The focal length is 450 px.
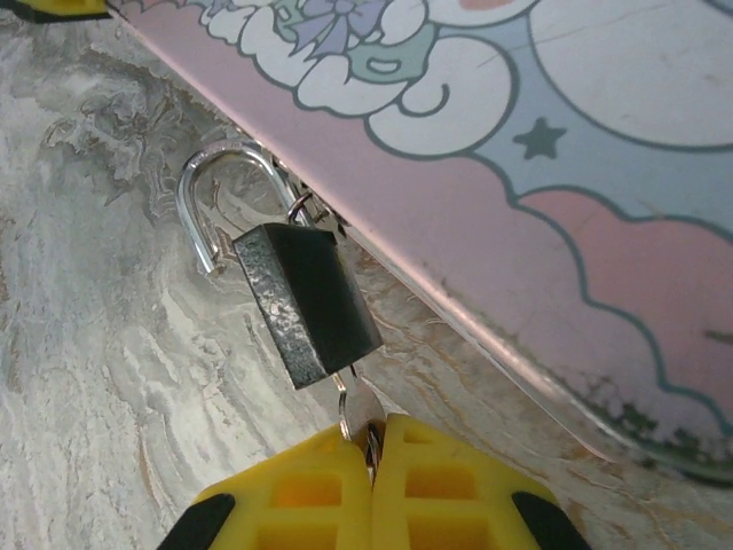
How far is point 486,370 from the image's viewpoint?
0.386 ft

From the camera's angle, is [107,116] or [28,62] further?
[28,62]

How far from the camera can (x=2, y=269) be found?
22.6cm

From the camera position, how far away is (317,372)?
73mm

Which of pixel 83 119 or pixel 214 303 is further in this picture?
pixel 83 119

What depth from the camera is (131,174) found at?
0.21 metres

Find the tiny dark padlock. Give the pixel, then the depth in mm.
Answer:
[307,304], 76 mm

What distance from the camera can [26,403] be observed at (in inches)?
7.15

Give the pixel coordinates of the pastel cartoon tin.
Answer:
(550, 206)

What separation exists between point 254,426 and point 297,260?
0.08 metres

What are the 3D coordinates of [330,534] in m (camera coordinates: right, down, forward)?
(-0.005, 0.034, 0.058)

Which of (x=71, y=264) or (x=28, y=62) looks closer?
(x=71, y=264)

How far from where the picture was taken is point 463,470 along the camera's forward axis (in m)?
0.07

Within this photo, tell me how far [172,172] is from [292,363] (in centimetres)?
16.1

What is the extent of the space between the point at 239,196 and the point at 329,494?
0.438 feet

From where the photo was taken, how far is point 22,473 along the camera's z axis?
0.17 metres

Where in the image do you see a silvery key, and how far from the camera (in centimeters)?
[357, 403], 8.7 centimeters

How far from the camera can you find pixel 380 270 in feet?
0.47

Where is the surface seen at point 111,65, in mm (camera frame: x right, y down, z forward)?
(-153, -125, 264)
